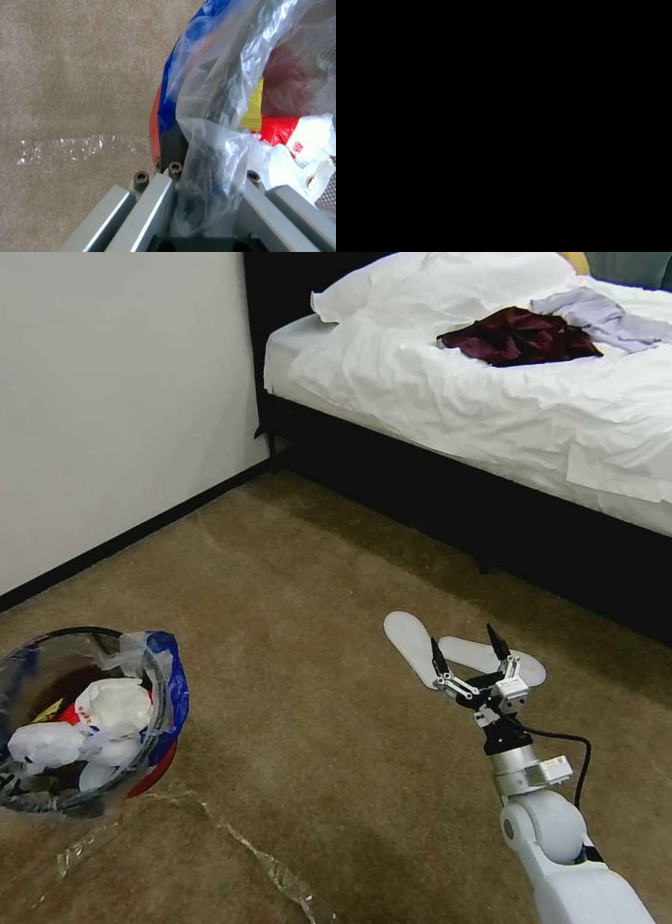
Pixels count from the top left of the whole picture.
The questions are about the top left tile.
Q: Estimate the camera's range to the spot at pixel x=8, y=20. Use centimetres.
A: 40.3 centimetres.
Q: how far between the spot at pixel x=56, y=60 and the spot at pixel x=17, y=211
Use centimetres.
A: 27.5 centimetres.
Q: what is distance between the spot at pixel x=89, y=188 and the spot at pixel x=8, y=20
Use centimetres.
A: 35.6 centimetres.
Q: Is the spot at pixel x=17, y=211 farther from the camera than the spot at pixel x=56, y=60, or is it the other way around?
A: The spot at pixel x=56, y=60.
